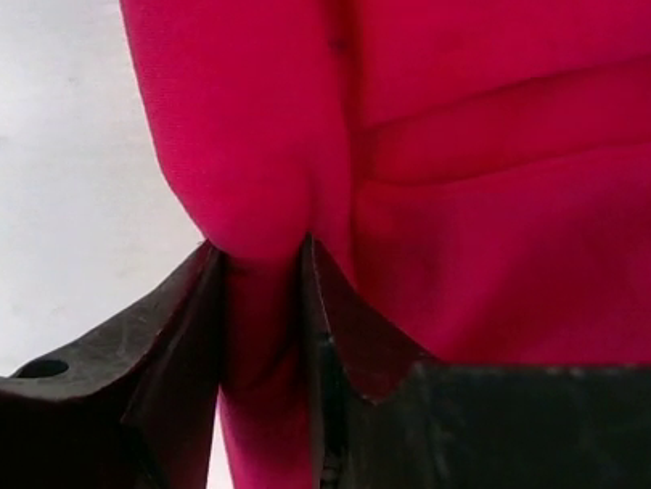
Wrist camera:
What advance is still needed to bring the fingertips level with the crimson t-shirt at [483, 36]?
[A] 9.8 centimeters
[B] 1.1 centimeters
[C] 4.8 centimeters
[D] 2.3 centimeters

[D] 2.3 centimeters

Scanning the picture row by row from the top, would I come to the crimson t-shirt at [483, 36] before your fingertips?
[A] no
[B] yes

[B] yes

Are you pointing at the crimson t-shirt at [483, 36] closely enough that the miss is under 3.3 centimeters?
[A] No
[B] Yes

[A] No

